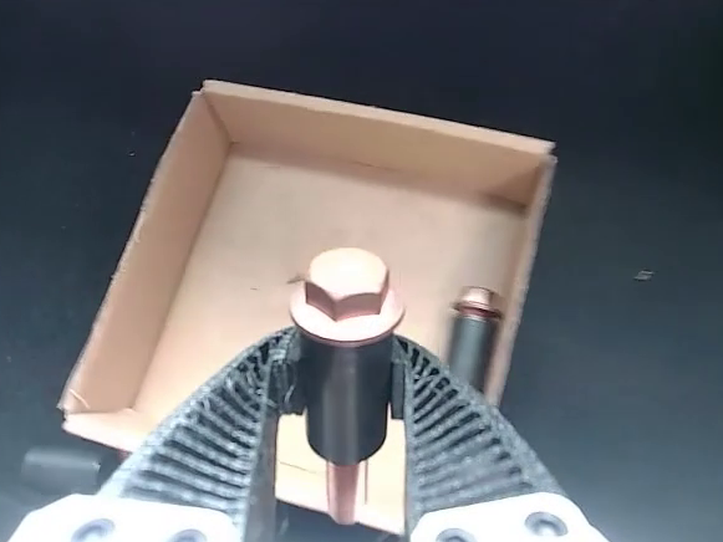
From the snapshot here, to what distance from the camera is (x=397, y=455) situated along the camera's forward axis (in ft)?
0.787

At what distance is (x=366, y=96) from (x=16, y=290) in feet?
0.679

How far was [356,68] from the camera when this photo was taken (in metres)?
0.302

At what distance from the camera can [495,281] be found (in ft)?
0.838

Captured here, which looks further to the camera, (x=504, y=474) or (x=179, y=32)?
(x=179, y=32)

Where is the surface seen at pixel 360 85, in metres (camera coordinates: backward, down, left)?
(-0.299, -0.099, 0.001)

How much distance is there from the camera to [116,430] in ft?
0.720

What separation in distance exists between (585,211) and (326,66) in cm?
15.4

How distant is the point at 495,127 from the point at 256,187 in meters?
0.123

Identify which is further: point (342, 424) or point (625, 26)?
point (625, 26)

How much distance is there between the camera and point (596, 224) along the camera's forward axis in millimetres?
259

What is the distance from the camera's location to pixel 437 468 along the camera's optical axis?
9.0cm

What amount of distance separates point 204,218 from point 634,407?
0.211 meters

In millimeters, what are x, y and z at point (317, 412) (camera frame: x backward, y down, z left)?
(-120, 30, 9)

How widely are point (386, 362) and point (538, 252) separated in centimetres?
16.5

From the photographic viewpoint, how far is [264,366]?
112mm

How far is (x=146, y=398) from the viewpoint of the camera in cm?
25.9

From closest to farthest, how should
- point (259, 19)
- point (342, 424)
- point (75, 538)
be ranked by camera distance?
1. point (75, 538)
2. point (342, 424)
3. point (259, 19)

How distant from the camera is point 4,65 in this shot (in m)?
0.338

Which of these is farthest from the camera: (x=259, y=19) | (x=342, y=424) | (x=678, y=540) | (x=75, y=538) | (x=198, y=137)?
(x=259, y=19)

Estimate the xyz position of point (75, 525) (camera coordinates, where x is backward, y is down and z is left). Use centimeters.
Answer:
(-7.4, 3.3, 3.7)

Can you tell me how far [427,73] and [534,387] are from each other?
0.166 m

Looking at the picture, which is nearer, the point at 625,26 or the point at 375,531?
the point at 375,531
